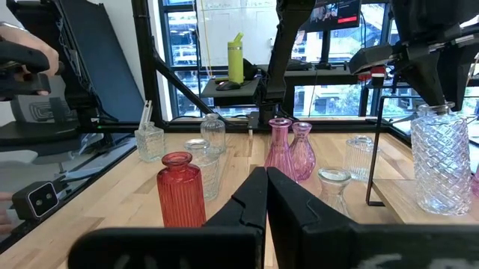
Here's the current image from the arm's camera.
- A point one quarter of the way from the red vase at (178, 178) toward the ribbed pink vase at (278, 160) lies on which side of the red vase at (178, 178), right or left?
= right
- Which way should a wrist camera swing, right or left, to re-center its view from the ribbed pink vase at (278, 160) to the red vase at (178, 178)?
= left
